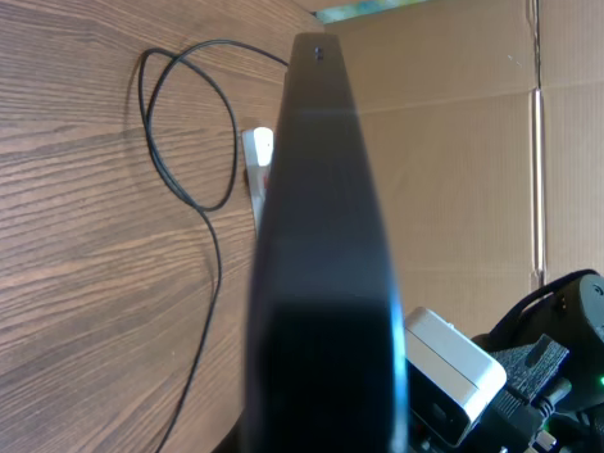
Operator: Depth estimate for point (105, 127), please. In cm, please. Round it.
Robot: 43 centimetres
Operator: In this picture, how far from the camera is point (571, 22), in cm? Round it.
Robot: 78 centimetres
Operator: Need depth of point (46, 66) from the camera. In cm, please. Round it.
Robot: 38 centimetres
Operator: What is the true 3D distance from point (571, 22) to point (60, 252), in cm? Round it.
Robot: 94 centimetres
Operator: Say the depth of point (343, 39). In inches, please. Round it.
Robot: 38 inches
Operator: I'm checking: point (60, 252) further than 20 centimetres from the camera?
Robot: Yes
